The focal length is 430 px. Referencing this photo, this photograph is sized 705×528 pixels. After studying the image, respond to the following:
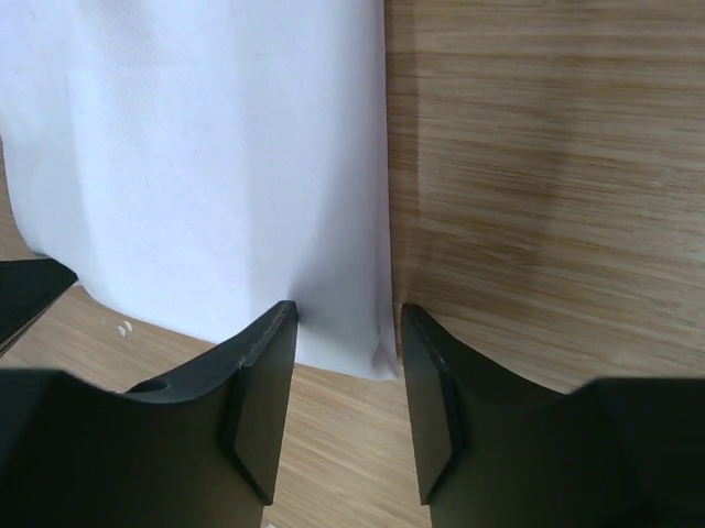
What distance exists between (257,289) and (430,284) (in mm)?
64

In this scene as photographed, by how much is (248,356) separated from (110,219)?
0.14 m

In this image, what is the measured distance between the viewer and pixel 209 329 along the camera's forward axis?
181mm

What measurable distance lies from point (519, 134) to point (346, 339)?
8.4cm

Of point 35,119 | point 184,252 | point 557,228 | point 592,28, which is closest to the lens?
point 592,28

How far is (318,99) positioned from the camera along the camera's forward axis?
12.5 centimetres

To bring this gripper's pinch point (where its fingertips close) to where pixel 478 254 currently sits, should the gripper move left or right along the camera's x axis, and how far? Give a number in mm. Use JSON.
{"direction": "right", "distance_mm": 41}

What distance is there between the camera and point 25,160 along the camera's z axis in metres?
0.22

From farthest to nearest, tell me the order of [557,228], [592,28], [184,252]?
1. [184,252]
2. [557,228]
3. [592,28]

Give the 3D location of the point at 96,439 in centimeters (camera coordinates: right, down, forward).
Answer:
(-2.4, 1.7, 4.0)

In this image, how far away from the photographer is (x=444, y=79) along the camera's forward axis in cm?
11.7

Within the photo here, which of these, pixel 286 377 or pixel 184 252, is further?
pixel 184 252

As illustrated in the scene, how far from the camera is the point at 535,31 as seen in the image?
0.10 m

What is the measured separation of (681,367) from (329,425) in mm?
137

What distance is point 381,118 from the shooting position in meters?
0.12

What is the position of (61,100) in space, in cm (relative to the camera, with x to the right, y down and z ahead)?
(-12.8, -7.2, 18.7)

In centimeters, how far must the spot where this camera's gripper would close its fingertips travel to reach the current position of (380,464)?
8.4

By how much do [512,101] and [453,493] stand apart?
0.09 m

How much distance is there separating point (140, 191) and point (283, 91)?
0.09 metres

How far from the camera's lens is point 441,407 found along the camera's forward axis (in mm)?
79

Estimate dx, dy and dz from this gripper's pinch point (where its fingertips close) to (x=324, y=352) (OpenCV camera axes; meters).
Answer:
(-0.008, 0.014, 0.006)

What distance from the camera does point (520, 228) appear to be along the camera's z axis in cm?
12.2

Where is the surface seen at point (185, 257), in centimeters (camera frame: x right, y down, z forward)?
(-7.0, -0.2, 17.9)

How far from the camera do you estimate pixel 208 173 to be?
15.7 centimetres

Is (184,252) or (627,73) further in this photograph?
(184,252)

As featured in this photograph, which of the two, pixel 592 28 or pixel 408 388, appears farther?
pixel 408 388

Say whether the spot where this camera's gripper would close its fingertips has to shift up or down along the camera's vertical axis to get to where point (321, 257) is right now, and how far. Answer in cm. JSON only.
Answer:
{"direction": "up", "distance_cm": 2.0}
